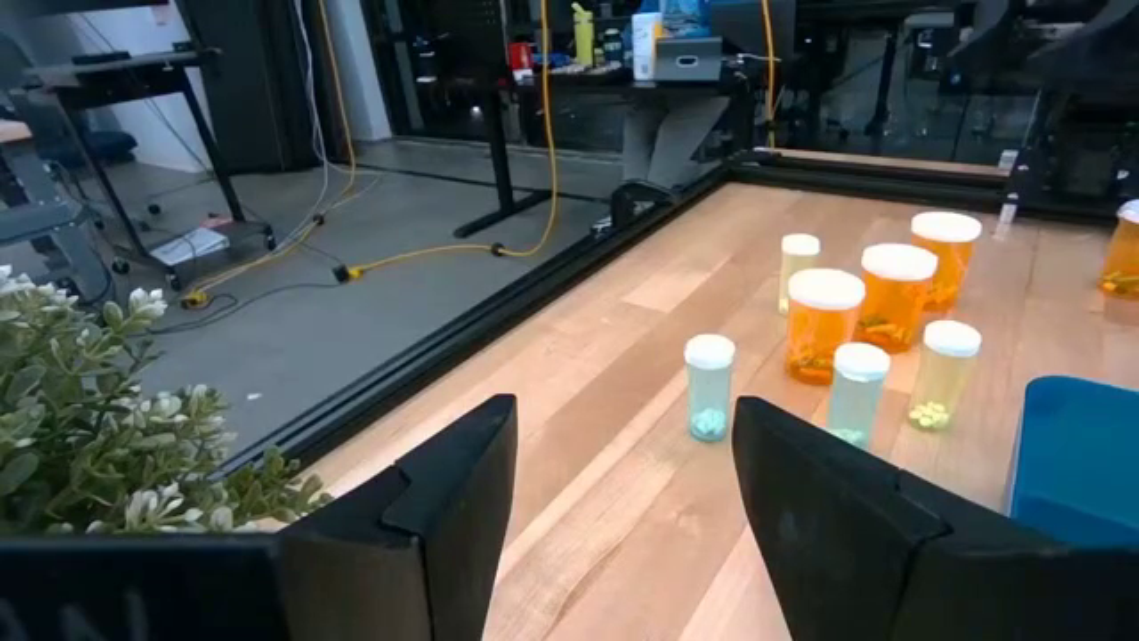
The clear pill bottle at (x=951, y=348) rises 6.6 centimetres from the tabletop.
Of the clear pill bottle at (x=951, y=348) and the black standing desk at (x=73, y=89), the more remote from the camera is the black standing desk.
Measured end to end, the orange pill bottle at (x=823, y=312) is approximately 7.4 centimetres.
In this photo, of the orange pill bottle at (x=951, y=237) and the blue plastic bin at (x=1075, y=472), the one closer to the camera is the blue plastic bin.
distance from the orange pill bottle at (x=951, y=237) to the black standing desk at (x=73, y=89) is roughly 292.3 centimetres
